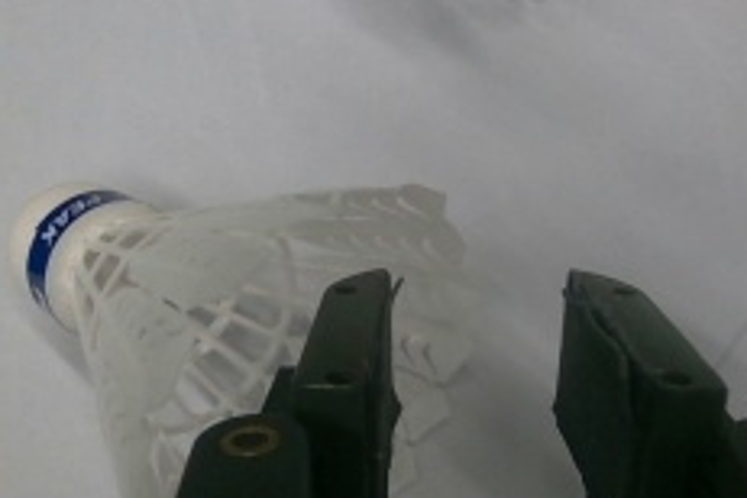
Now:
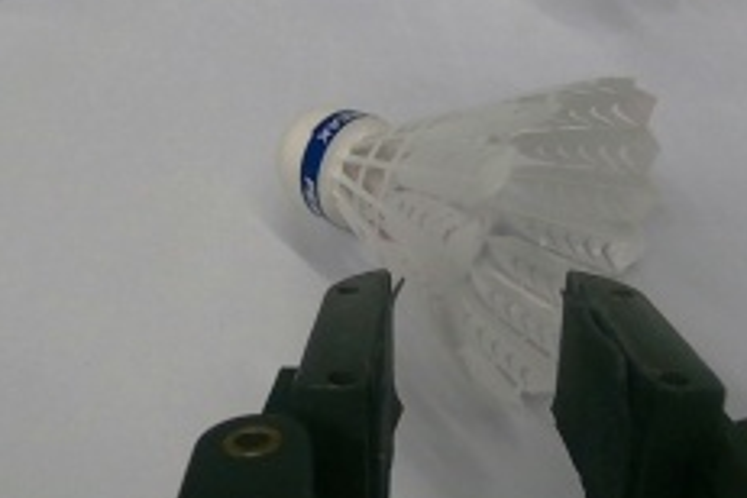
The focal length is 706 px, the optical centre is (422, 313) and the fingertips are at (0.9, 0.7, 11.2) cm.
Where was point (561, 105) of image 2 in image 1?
[339, 196]
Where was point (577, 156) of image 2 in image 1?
[371, 248]
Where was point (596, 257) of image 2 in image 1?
[415, 360]
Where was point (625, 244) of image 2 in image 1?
[448, 345]
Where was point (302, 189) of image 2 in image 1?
[30, 284]
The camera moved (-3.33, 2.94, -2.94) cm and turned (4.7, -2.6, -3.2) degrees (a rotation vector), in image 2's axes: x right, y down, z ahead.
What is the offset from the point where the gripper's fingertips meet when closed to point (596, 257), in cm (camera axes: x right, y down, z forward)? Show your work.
Same point in image 1: (415, 360)
Lens distortion: small
Without the rotation = (415, 360) rotated by (-4.7, 2.6, 3.2) degrees = (443, 419)
Parallax in y = 419 - 257 = 162 px
Pixels from centre = 419 - 313 = 106 px
Depth = (focal length * move down - pixels from centre * move ahead) / parallax = (706 * 2.94 - 106 * (-2.94)) / 162 = (2075.64 - (-311.64)) / 162 = 2387.28 / 162 = 14.7 cm
Right of the camera = (x - centre x) * depth / focal length = (596 - 422) * 14.7 / 706 = 3.6 cm
Down from the camera = (y - centre y) * depth / focal length = (257 - 313) * 14.7 / 706 = -1.2 cm
Offset = (right, down, depth) - fingertips = (3.6, -1.2, 14.7) - (0.9, 0.7, 11.2) = (2.7, -1.9, 3.5) cm
Between the fingers? no
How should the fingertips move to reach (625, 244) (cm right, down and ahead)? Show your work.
Same point in image 1: (448, 345)
Lens distortion: small
Without the rotation = (448, 345) rotated by (-4.7, 2.6, 3.2) degrees = (477, 406)
Parallax in y = 406 - 244 = 162 px
Pixels from centre = 406 - 313 = 93 px
Depth = (focal length * move down - pixels from centre * move ahead) / parallax = (706 * 2.94 - 93 * (-2.94)) / 162 = (2075.64 - (-273.42)) / 162 = 2349.06 / 162 = 14.5 cm
Right of the camera = (x - centre x) * depth / focal length = (625 - 422) * 14.5 / 706 = 4.2 cm
Down from the camera = (y - centre y) * depth / focal length = (244 - 313) * 14.5 / 706 = -1.4 cm
Offset = (right, down, depth) - fingertips = (4.2, -1.4, 14.5) - (0.9, 0.7, 11.2) = (3.3, -2.1, 3.3) cm
Between the fingers? no
